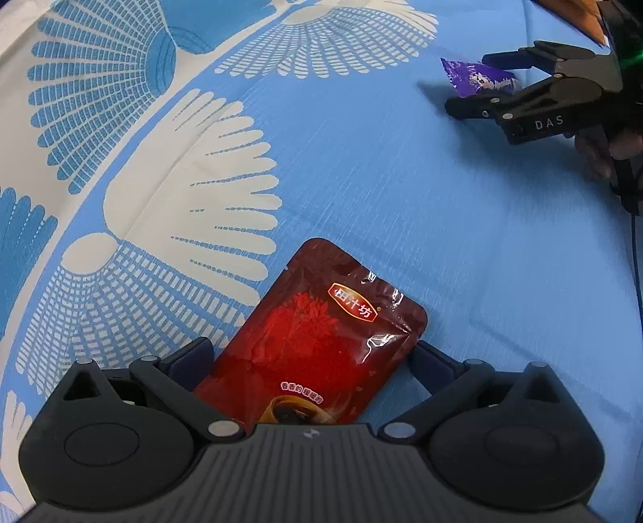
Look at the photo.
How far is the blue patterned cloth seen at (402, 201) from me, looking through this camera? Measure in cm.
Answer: Roughly 15.3 cm.
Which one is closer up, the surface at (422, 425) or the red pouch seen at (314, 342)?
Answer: The surface at (422, 425).
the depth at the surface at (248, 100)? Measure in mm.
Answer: 182 mm.
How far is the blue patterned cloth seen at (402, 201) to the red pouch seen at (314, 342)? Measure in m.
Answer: I get 0.087 m.
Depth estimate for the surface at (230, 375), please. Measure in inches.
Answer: 5.2 in or so.
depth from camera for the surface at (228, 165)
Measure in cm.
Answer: Roughly 16.5 cm from the viewpoint.
